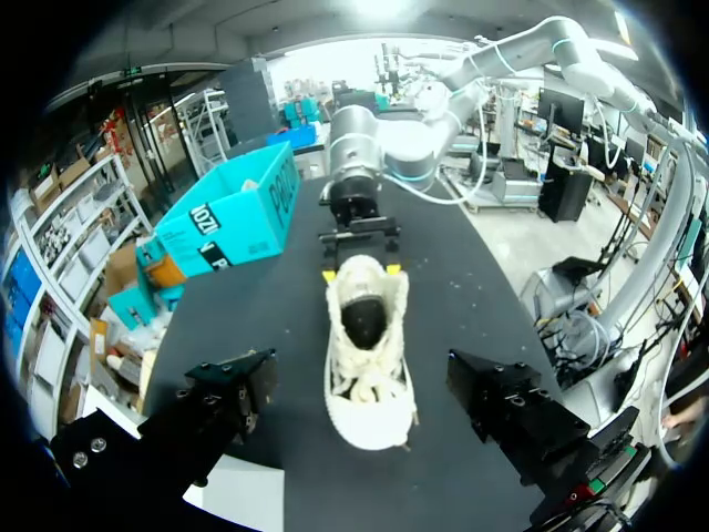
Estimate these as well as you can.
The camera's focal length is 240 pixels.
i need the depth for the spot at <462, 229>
45.9 cm
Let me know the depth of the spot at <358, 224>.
35.6 cm
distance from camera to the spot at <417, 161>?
41.3 cm
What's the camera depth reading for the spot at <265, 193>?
40.5 cm
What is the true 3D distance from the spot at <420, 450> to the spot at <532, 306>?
102.8 cm
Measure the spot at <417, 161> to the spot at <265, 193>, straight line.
30.0 cm
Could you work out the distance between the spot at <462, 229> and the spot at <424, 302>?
21.2 cm
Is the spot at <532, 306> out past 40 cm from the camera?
Yes
